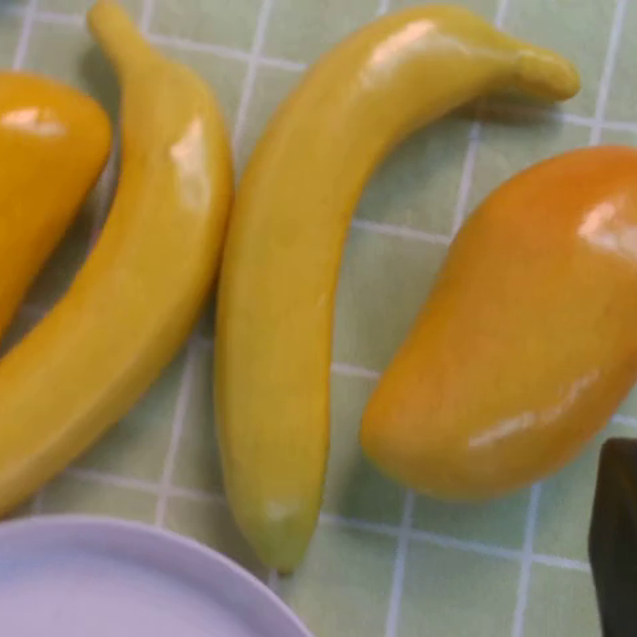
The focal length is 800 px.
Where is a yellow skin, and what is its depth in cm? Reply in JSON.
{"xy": [33, 412], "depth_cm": 23.5}
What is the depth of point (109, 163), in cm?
27.5
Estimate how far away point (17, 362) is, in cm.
23.7
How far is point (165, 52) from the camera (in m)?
0.280
